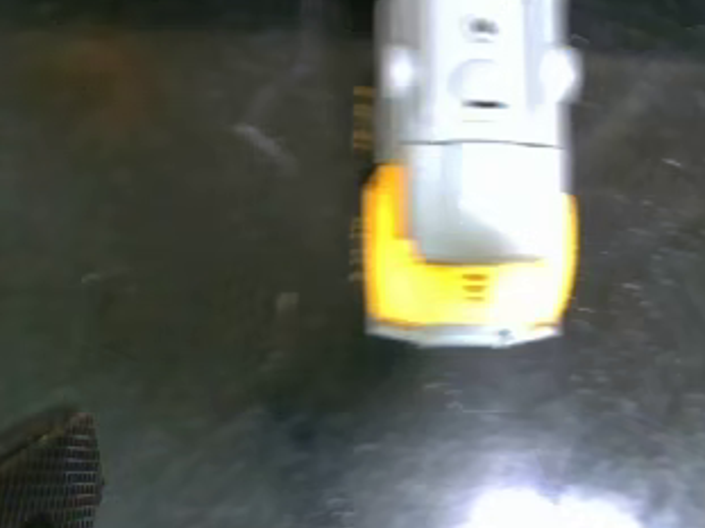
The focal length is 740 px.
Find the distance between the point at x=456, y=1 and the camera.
Roughly 7.1 inches.
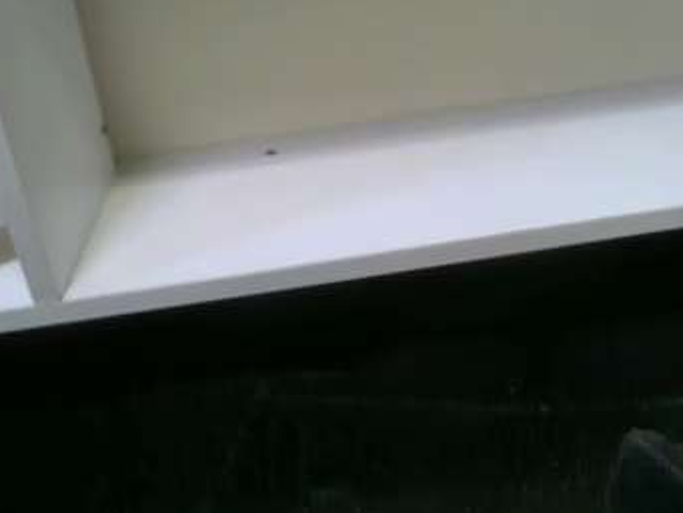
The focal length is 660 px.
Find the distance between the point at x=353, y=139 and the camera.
Roughly 17.1 inches.
